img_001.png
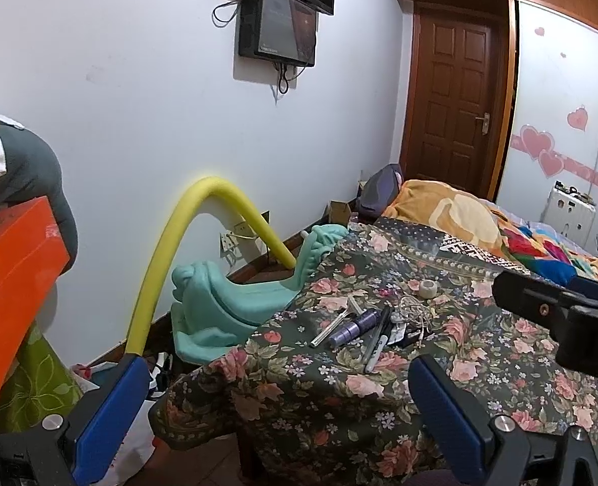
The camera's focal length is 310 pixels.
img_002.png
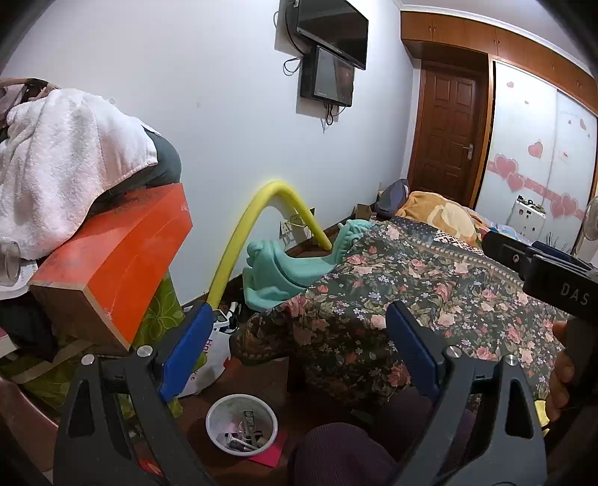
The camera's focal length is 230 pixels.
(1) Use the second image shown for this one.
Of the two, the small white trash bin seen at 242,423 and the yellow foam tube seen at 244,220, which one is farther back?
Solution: the yellow foam tube
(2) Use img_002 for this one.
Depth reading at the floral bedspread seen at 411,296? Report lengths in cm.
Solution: 48.8 cm
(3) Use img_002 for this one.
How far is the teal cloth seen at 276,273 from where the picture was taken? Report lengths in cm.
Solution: 94.3 cm
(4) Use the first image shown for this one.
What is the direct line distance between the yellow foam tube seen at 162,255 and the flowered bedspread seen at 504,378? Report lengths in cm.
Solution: 93.6 cm
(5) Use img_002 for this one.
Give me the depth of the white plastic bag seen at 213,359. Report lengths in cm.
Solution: 68.7 cm
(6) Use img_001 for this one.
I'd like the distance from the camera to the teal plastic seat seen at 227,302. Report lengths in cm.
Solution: 87.2 cm
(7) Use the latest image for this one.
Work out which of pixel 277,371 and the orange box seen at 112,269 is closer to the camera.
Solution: the orange box seen at 112,269
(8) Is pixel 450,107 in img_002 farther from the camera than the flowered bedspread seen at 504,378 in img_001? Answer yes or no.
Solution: yes
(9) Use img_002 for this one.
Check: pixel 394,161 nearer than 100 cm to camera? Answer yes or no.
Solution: no
